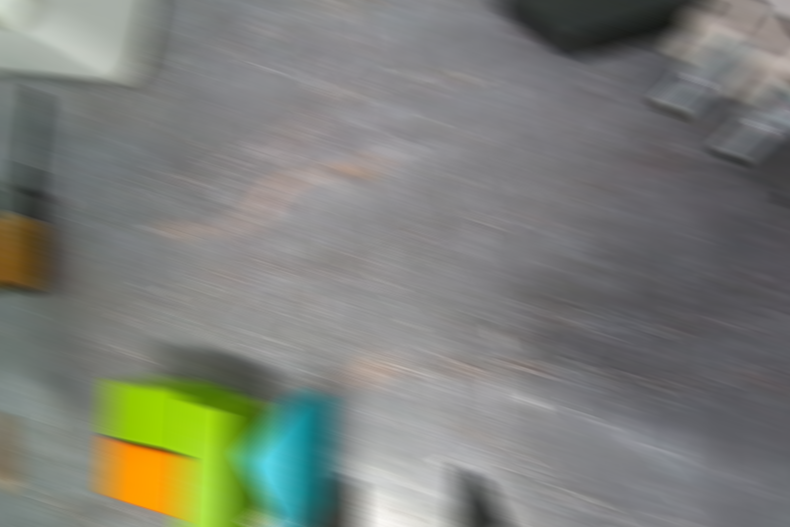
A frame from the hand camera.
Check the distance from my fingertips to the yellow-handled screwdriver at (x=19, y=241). 366 millimetres
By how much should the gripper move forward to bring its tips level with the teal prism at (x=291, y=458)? 59 millimetres
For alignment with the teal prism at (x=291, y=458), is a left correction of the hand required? yes
